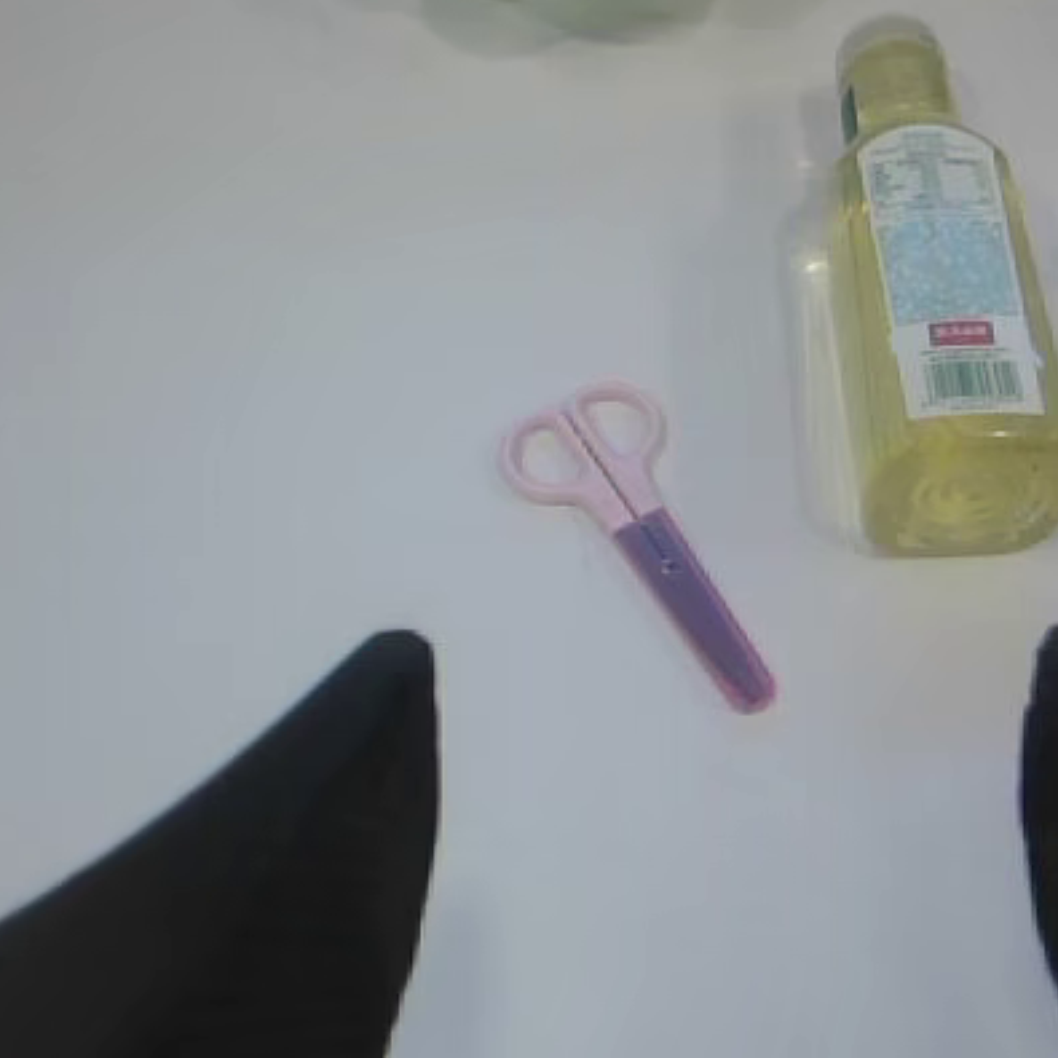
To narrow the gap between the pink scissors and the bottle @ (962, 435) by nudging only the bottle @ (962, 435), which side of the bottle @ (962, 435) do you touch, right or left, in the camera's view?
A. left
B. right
B.
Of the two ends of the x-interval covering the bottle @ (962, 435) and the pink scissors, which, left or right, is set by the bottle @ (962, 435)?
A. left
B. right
B.
